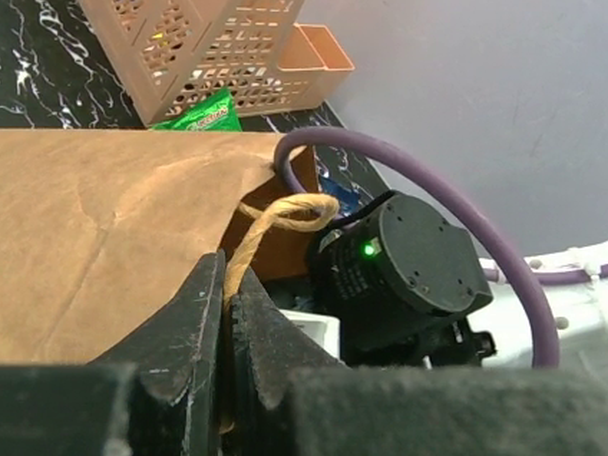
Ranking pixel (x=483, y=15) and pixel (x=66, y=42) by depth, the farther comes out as pixel (x=483, y=15).
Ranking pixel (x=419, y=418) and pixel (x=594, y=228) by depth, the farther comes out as pixel (x=594, y=228).
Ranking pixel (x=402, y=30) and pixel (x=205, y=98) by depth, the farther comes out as pixel (x=402, y=30).
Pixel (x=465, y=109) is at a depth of 80.4 cm.
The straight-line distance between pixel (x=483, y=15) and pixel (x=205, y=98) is 38.8 cm.
